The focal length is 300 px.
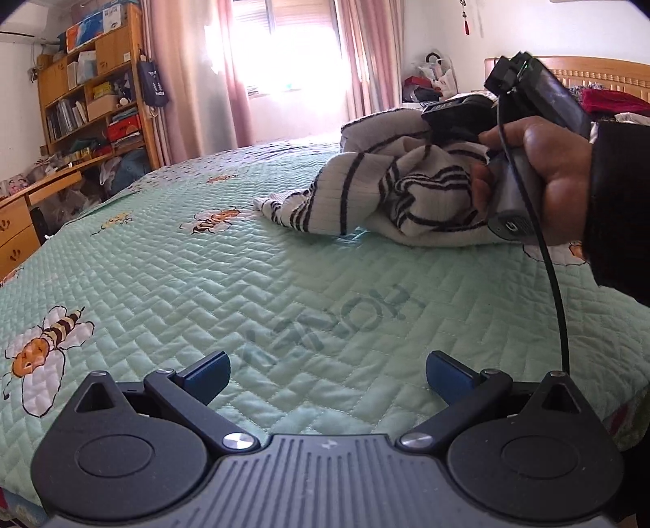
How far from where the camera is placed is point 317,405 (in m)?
0.153

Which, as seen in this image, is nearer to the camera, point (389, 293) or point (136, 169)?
point (389, 293)

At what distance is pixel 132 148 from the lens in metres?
1.762

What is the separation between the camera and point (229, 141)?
7.054 ft

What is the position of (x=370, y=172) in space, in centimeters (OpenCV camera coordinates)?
(3.9, -10.3, 27.4)

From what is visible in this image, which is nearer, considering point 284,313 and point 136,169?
point 284,313

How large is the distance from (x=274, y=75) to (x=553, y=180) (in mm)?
3119

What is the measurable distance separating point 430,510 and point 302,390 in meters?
0.127

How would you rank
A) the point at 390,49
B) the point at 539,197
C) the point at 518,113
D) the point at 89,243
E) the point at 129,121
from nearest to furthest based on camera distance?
the point at 539,197, the point at 518,113, the point at 89,243, the point at 129,121, the point at 390,49

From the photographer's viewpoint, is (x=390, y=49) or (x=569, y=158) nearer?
(x=569, y=158)

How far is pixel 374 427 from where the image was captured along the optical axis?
13.5 cm

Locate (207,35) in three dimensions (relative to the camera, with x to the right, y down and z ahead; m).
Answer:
(-0.973, -1.971, 1.686)

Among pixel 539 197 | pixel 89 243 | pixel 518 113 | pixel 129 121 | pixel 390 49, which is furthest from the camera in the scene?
pixel 390 49

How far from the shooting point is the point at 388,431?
132mm

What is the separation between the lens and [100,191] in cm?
177.4

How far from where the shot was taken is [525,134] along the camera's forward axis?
14.7cm

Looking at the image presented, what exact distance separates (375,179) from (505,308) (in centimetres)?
16.4

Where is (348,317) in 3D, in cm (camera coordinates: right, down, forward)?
(1.4, 2.5, 21.2)

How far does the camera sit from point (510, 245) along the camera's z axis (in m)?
0.272

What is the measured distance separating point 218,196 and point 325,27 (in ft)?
9.712

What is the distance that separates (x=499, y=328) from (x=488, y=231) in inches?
4.66

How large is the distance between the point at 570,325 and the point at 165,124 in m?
2.610

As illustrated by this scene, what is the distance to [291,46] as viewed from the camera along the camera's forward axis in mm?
2355
